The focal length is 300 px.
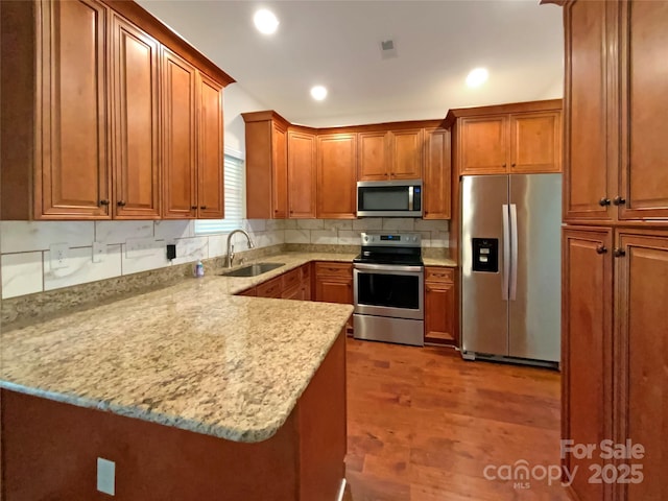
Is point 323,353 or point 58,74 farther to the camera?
point 58,74

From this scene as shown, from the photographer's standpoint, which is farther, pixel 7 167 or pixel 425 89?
pixel 425 89

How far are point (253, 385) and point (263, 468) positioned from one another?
0.98ft

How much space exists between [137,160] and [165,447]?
1.39 m

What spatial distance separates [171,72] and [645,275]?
8.06 ft

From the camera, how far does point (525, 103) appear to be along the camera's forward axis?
282 cm

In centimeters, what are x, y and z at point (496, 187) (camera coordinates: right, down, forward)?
(152, -59, 277)

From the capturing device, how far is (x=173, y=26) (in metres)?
2.11

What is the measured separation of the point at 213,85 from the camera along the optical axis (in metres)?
2.20

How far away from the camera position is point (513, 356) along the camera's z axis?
2.83 m

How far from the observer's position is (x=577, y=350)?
1366 millimetres

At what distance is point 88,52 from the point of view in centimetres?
131

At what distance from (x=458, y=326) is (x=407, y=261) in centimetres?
87

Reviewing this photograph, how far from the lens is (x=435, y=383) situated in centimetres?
252

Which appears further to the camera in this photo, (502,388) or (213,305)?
(502,388)

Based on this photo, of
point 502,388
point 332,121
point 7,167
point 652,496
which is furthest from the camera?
point 332,121

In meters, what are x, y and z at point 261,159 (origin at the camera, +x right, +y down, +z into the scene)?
(-0.80, -1.01, 3.27)

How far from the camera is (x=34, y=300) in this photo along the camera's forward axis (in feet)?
4.50

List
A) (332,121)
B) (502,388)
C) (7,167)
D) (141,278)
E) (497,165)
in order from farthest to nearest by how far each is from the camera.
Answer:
(332,121) → (497,165) → (502,388) → (141,278) → (7,167)

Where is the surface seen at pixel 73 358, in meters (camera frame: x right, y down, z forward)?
(-0.82, 0.34, 0.93)

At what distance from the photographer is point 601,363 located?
1178 millimetres

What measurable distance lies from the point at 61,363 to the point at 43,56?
45.5 inches

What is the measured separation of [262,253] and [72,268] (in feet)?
7.00
